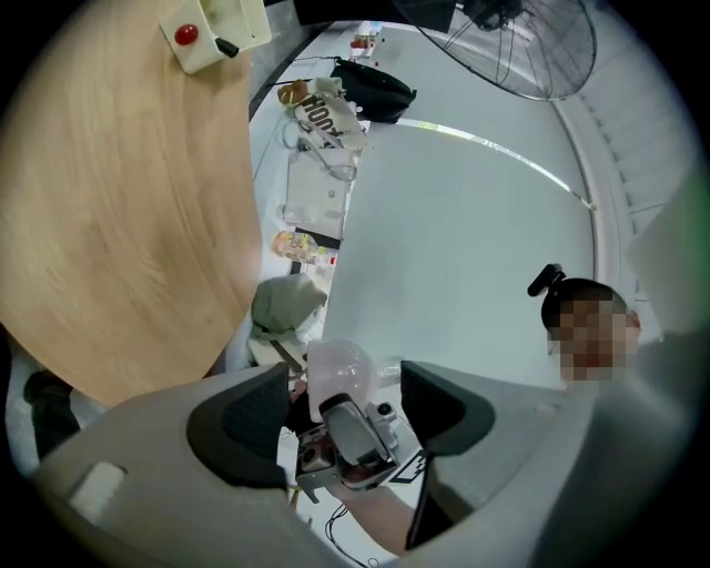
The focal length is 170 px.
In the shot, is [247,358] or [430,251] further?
[430,251]

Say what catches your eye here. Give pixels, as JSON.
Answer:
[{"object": "container", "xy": [338, 368]}]

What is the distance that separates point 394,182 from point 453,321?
0.720 m

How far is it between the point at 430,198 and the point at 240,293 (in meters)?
0.875

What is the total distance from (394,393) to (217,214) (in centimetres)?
90.3

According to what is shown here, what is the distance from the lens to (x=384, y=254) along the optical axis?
73.0 centimetres

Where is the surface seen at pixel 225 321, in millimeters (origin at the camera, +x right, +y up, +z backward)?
(-318, -100, -353)

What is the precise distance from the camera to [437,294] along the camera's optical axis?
69.9 centimetres

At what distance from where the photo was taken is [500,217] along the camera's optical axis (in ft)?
2.243

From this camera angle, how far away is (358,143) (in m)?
0.658

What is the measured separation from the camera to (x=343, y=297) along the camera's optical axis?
2.418ft

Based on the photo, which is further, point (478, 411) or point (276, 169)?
point (276, 169)

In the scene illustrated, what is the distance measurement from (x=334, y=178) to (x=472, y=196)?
0.695 m

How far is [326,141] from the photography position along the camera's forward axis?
0.585m

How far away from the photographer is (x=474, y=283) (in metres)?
0.685

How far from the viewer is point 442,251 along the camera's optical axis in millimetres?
708

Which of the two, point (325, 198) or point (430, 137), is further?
point (430, 137)

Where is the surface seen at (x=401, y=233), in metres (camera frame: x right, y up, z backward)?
(0.216, 0.216, -0.729)
